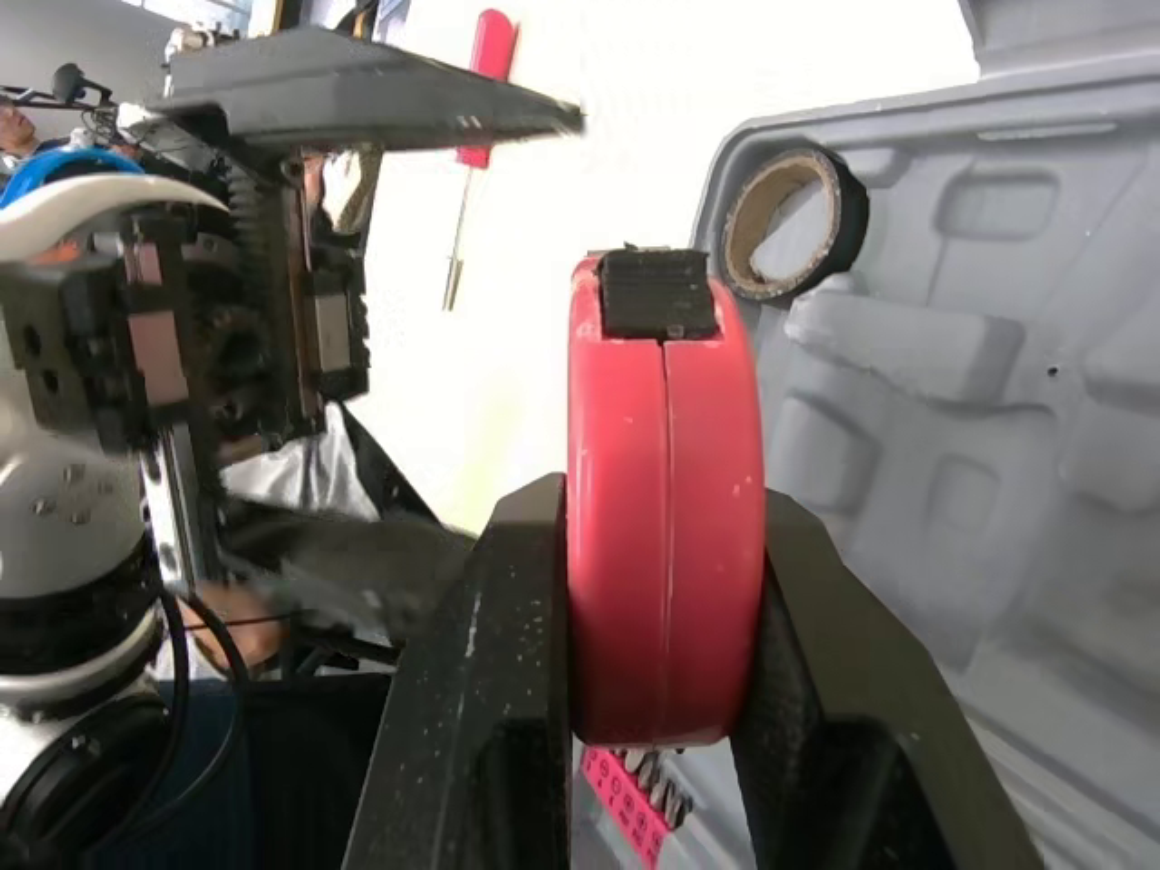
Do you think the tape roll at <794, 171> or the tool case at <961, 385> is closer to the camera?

The tool case

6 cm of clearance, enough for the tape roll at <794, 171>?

Yes

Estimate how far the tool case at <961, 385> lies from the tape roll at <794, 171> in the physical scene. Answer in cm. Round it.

8 cm

